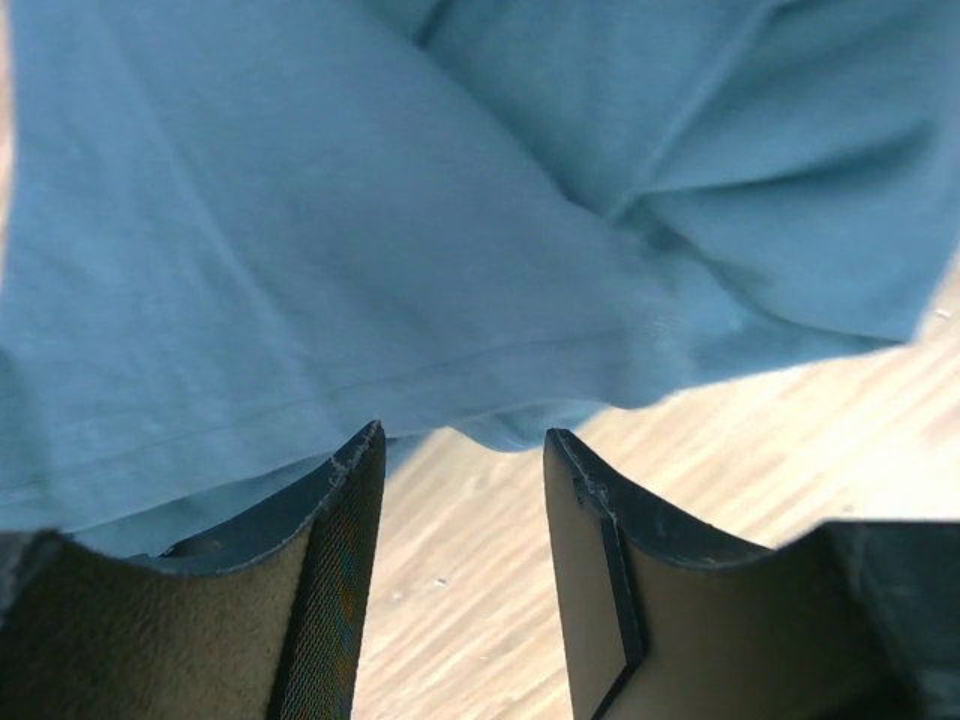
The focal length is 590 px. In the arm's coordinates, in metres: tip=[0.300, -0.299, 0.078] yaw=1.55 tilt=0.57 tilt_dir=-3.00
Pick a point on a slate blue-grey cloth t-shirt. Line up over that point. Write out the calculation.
Slate blue-grey cloth t-shirt: pixel (495, 221)
Where the gripper would land: (483, 378)
Offset right in the image ~ 0.004 m
Offset up in the image ~ 0.050 m
Image right, in the arm's axes = (cos(yaw), sin(yaw)) = (cos(1.55), sin(1.55)) = (0.021, 1.000)
Image up, in the arm's axes = (-sin(yaw), cos(yaw)) = (-1.000, 0.021)
Move = offset right * image right + offset up * image up = 0.004 * (0.021, 1.000) + 0.050 * (-1.000, 0.021) = (-0.050, 0.005) m
Goal = tip + move = (0.300, -0.299) + (-0.050, 0.005) = (0.250, -0.294) m
Length of the move = sqrt((-0.050)**2 + 0.005**2) = 0.050 m
Lined up to begin with (within 0.02 m)? 0.050 >= 0.02, so no
